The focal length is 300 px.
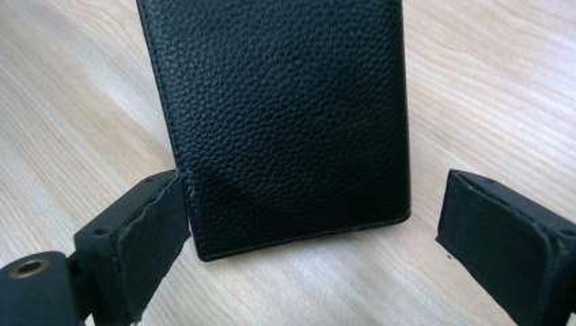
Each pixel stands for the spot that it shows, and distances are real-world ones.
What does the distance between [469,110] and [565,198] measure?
6.4 cm

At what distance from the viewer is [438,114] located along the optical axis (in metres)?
0.170

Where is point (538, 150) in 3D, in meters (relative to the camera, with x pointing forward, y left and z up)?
(0.162, -0.139, 0.007)

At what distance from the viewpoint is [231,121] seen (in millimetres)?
101

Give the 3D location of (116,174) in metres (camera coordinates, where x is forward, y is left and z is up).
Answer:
(0.147, 0.086, -0.006)

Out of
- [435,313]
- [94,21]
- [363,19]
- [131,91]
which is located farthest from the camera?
[94,21]

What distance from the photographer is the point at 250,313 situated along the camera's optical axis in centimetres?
12.1

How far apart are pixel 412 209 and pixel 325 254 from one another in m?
0.049

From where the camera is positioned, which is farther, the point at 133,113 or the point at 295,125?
the point at 133,113

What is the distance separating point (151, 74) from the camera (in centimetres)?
17.8

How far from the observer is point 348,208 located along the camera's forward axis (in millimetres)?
124

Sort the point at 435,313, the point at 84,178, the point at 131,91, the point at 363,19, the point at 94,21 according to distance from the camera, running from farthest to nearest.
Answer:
the point at 94,21 > the point at 131,91 > the point at 84,178 > the point at 435,313 > the point at 363,19

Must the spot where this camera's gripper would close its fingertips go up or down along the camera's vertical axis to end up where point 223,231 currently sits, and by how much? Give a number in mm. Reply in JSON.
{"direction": "down", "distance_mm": 21}

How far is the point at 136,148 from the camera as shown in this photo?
154mm

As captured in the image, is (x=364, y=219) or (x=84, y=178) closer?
(x=364, y=219)

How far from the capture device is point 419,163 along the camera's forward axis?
0.510 ft

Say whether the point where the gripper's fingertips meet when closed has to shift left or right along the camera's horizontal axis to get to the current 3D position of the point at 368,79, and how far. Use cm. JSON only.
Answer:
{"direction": "right", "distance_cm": 2.0}

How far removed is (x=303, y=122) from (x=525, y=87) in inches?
6.52

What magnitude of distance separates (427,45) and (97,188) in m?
0.214

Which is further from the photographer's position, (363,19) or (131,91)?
(131,91)

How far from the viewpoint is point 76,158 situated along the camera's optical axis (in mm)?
150

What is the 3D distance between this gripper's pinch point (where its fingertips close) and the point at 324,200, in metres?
0.014

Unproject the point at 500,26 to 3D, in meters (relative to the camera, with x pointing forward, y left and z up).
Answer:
(0.207, -0.150, 0.096)

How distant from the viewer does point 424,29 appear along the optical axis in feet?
0.667

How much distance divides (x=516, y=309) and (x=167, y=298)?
118 mm

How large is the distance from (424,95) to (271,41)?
0.118 meters

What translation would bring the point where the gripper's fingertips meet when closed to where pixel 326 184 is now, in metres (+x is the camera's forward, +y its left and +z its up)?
(0.007, -0.007, -0.002)
